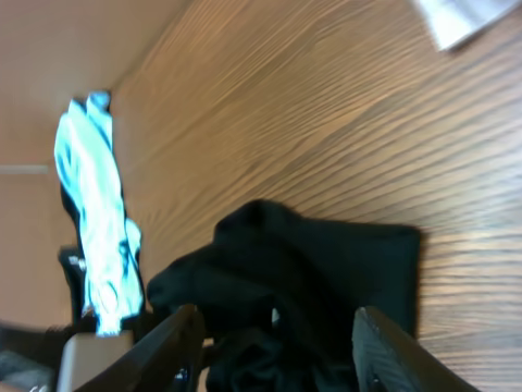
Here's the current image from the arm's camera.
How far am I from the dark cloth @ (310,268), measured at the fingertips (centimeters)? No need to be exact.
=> 24
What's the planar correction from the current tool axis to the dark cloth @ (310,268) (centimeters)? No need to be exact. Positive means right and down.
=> [3, 13]
